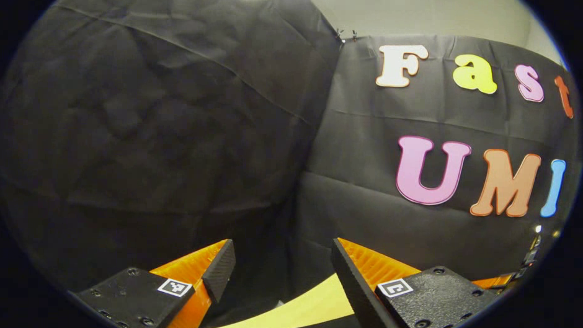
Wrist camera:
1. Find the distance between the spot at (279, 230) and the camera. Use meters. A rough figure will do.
~0.80 m
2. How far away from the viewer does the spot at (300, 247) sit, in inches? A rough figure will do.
~32 in
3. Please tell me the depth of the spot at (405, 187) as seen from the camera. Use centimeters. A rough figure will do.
~67 cm
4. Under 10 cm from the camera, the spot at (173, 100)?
no
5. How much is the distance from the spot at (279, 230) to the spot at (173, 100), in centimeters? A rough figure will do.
~70 cm
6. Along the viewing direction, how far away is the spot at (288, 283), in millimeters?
~803 mm
